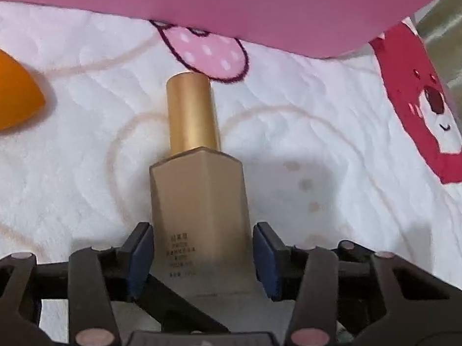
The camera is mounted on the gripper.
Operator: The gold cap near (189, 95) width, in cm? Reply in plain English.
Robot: The gold cap near (189, 95) is approximately 2 cm in width.
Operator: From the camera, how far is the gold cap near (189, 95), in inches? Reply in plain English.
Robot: From where the picture was taken, the gold cap near (189, 95) is about 7 in away.
